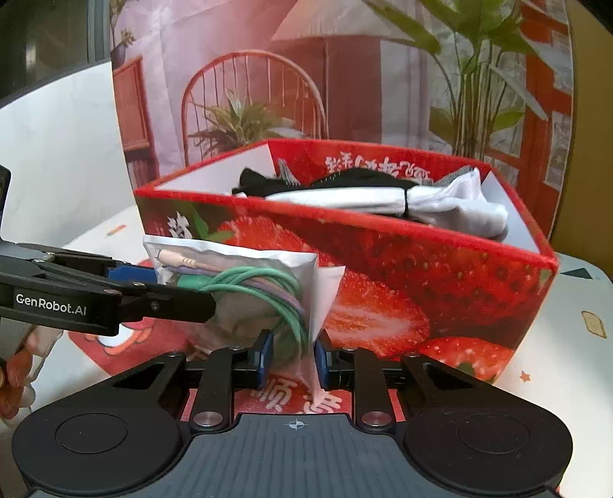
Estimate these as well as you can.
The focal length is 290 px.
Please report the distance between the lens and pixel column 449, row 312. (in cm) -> ~13.7 centimetres
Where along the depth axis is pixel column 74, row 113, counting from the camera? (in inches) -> ~30.1 inches
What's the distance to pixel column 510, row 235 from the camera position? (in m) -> ~0.158 metres
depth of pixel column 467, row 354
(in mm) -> ~145 millimetres
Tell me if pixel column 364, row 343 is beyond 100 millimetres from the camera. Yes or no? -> yes
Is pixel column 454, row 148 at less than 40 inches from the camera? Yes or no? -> yes
